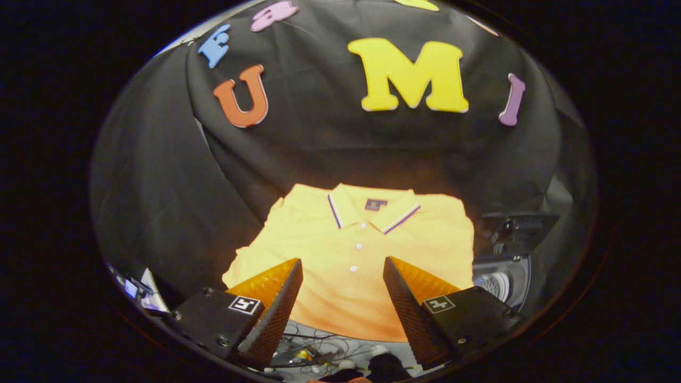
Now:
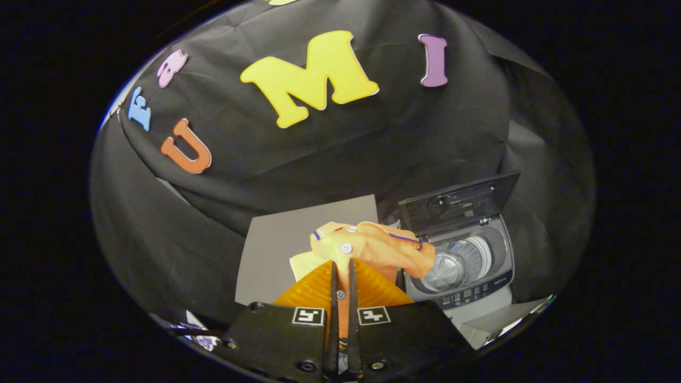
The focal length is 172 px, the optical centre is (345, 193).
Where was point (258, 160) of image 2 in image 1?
[310, 138]
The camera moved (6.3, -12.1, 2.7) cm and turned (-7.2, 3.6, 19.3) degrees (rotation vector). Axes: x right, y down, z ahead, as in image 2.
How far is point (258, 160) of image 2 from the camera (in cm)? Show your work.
Same point in image 1: (310, 138)
Lens distortion: too large to triangulate
Estimated depth ≈ 58.3 cm
